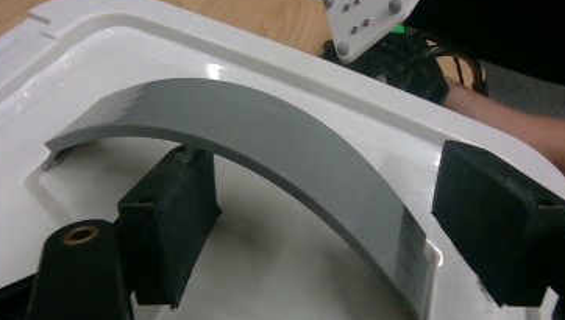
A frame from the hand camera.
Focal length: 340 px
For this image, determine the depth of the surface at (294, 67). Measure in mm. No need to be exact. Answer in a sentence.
The surface at (294, 67) is at a depth of 151 mm.

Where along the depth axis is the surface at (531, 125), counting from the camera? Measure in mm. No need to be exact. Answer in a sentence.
The distance between the lens and the surface at (531, 125) is 250 mm.

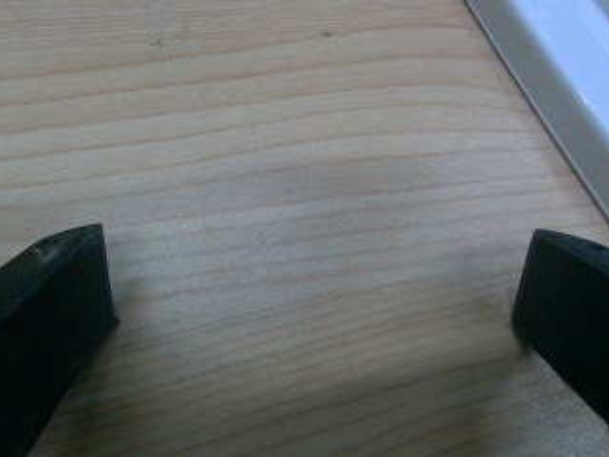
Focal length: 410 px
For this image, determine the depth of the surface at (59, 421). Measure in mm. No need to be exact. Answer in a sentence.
The surface at (59, 421) is at a depth of 83 mm.

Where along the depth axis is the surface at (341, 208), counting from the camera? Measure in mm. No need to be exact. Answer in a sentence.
The distance between the lens and the surface at (341, 208) is 109 mm.

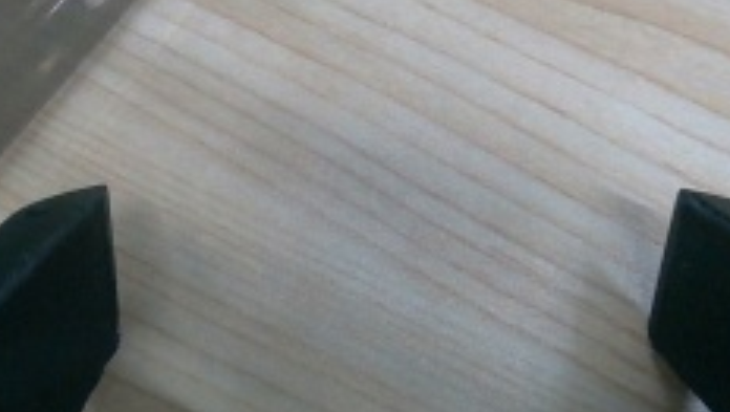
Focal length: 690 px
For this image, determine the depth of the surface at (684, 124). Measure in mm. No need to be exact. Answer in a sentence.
The surface at (684, 124) is at a depth of 122 mm.

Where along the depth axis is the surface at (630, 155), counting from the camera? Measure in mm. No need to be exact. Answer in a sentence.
The distance between the lens and the surface at (630, 155) is 118 mm.

